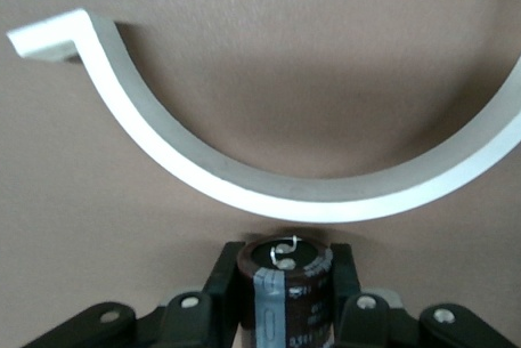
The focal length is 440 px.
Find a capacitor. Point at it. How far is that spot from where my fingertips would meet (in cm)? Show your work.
Where the fingertips would meet: pixel (287, 283), depth ≈ 16.4 cm
Capacitor: pixel (284, 270), depth ≈ 12.8 cm
Ahead = object depth − fingertip depth = 12.8 − 16.4 = -3.6 cm
Right of the fingertips ≈ 0.1 cm
Down from the fingertips ≈ -1.7 cm
Distance = √(ahead² + right² + down²) = √((-3.6)² + 0.1² + (-1.7)²) = 4.0 cm
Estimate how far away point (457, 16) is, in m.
0.15
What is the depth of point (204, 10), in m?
0.15
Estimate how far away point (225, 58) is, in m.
0.16
